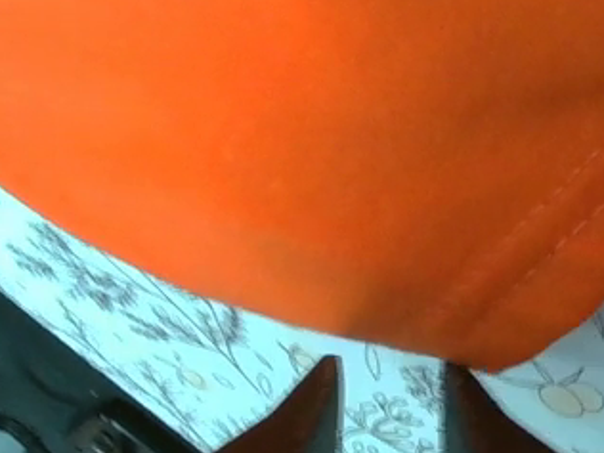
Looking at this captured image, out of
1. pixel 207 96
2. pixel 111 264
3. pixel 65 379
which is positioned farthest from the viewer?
pixel 65 379

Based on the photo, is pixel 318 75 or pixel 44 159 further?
pixel 44 159

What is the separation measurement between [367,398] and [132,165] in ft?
0.276

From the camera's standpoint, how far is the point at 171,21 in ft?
0.459

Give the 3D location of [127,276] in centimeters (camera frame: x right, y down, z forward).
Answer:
(-4.8, 1.4, 21.7)

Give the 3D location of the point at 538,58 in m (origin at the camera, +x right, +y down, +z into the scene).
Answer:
(0.034, -0.024, 0.105)

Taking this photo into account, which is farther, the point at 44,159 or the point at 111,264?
the point at 111,264

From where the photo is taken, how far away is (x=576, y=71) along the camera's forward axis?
4.06 inches

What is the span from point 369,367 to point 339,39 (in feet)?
0.303

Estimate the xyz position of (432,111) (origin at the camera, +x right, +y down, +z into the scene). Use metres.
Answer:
(0.021, -0.018, 0.120)

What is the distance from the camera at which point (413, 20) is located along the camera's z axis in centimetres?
11.3

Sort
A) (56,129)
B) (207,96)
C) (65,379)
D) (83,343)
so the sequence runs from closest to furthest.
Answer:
(207,96)
(56,129)
(83,343)
(65,379)

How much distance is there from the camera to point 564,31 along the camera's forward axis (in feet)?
0.330

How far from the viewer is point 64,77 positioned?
6.53 inches

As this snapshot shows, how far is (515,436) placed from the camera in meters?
0.095

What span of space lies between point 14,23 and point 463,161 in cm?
9.9

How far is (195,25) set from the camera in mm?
137

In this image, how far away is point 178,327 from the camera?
222 millimetres

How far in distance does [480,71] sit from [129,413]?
0.725 ft

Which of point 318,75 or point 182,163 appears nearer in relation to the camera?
point 318,75

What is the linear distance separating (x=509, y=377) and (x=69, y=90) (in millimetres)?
113

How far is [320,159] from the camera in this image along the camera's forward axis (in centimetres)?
13.9
